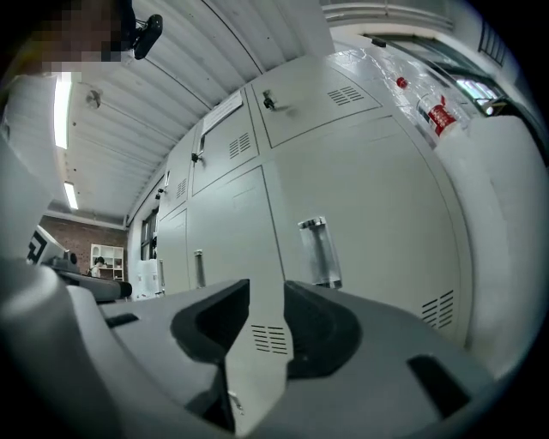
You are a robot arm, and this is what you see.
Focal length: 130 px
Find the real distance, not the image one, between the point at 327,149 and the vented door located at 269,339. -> about 36.4 cm
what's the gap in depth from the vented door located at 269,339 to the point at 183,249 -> about 16.8 cm
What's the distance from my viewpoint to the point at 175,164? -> about 52.9 cm
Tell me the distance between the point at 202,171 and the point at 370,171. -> about 43.9 cm
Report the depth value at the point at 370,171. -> about 16.7 cm
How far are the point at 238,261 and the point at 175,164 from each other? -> about 60.0 cm
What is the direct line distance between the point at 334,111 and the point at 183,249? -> about 53.6 cm
